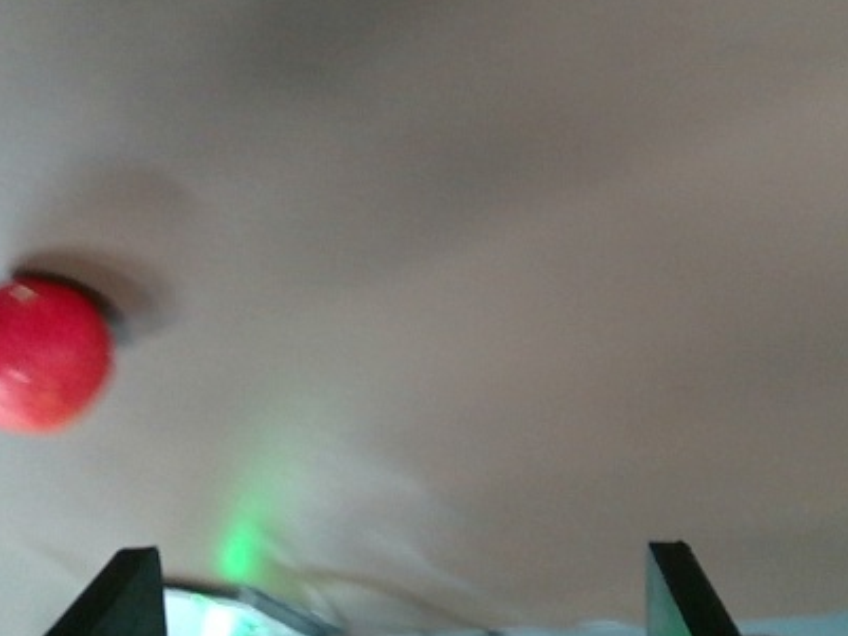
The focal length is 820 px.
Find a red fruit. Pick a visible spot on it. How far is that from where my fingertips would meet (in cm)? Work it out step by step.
Where the fingertips would meet: pixel (406, 556), depth ≈ 16.4 cm
Red fruit: pixel (28, 356), depth ≈ 38.5 cm
Forward = object depth − fingertip depth = 38.5 − 16.4 = 22.1 cm
Right of the fingertips ≈ -19.3 cm
Down from the fingertips ≈ -1.4 cm
Distance = √(forward² + right² + down²) = √(22.1² + (-19.3)² + (-1.4)²) = 29.4 cm
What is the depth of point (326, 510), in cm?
62.6
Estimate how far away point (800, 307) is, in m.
0.366
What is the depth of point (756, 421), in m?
0.448
